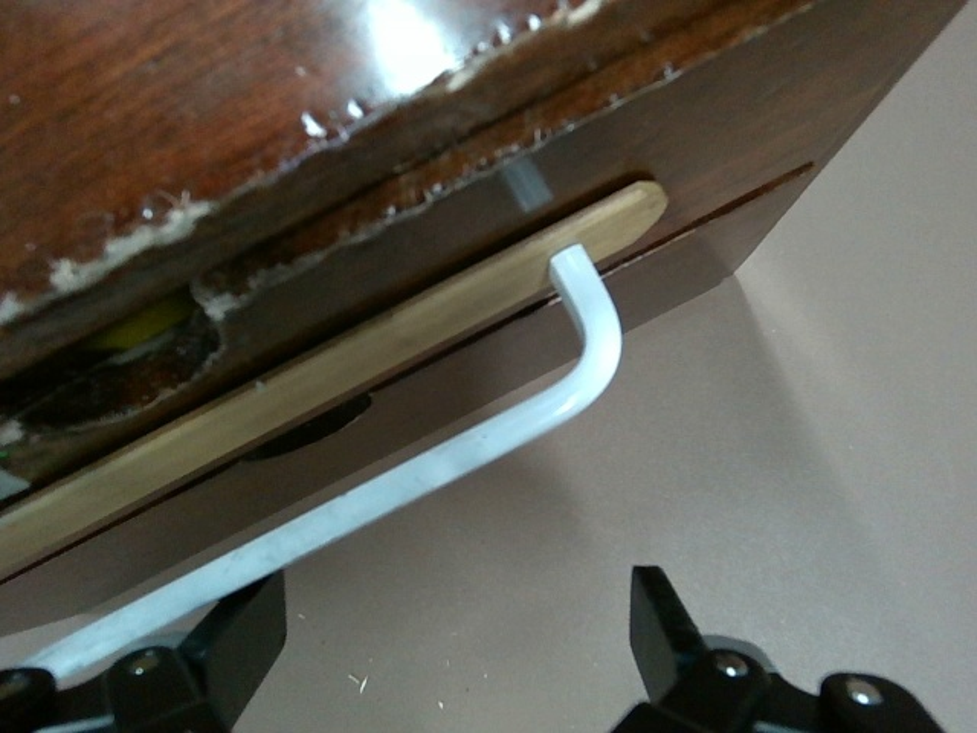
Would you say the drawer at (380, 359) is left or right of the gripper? Left.
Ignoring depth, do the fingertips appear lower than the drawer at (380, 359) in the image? Yes.
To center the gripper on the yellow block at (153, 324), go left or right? Left.
